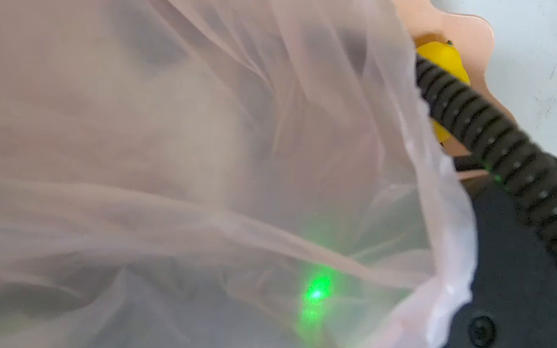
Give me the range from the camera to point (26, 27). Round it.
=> About 25 centimetres.
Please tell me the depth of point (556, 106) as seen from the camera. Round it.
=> About 50 centimetres.
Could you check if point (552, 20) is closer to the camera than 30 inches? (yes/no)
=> Yes.
